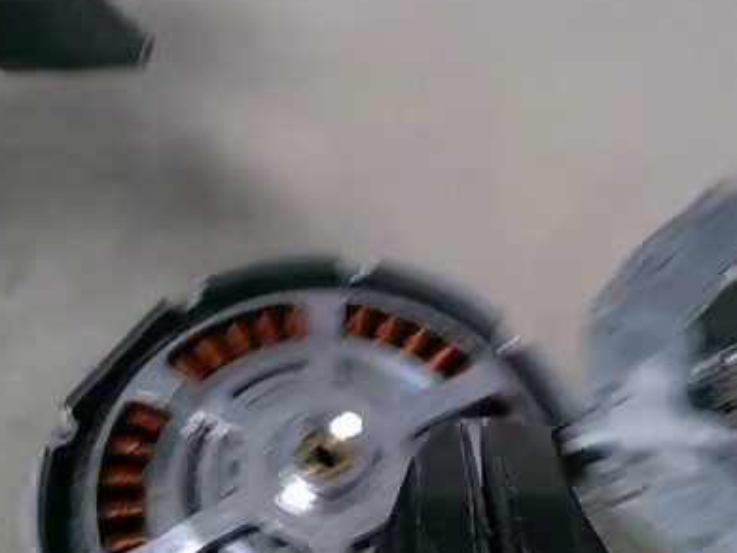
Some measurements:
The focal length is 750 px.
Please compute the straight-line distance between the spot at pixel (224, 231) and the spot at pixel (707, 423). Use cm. around 11.9 cm
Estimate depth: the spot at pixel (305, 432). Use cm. around 11.1 cm
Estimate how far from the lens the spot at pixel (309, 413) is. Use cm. around 11.3 cm
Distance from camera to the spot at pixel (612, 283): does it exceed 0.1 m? yep
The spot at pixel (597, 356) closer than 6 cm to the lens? nope
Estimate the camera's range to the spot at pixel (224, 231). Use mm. around 188 mm
